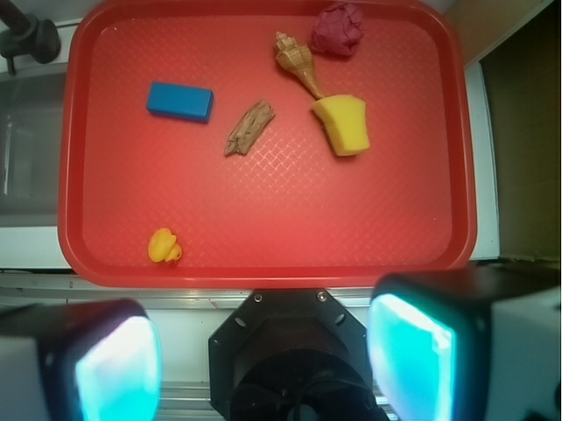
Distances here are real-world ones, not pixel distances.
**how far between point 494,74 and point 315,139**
About 22.1 cm.

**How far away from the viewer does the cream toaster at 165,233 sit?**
Not in view.

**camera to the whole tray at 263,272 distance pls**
About 27.6 cm.

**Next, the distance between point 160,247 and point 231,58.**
About 20.2 cm.

